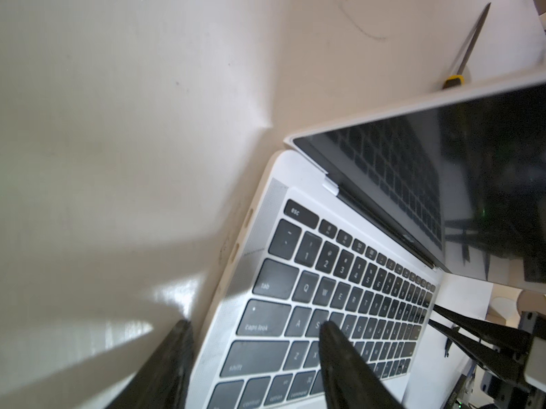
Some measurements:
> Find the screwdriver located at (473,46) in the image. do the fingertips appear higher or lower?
lower
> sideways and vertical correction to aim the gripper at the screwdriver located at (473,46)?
22.3 centimetres to the right, then 11.7 centimetres up
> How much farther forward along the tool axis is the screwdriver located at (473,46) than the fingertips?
21.6 centimetres
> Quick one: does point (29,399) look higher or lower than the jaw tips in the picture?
lower
